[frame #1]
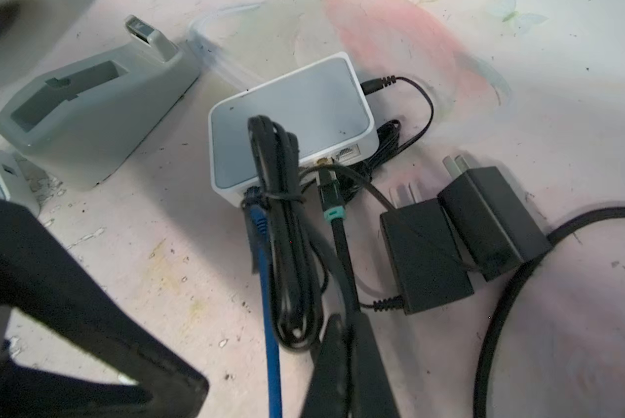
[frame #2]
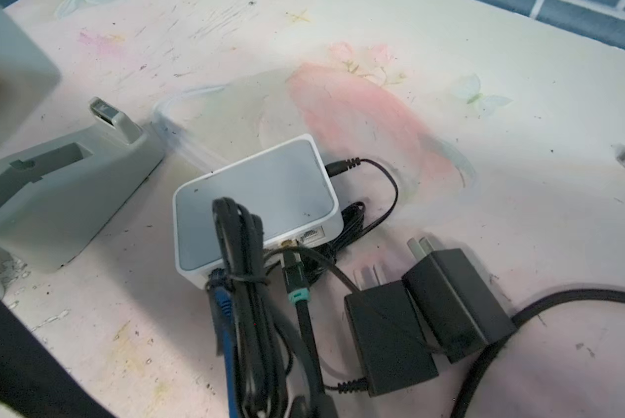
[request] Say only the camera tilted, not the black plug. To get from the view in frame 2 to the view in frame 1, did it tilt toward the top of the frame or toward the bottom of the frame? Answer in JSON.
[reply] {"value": "toward the bottom of the frame"}
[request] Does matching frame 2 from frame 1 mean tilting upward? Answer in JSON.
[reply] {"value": "yes"}
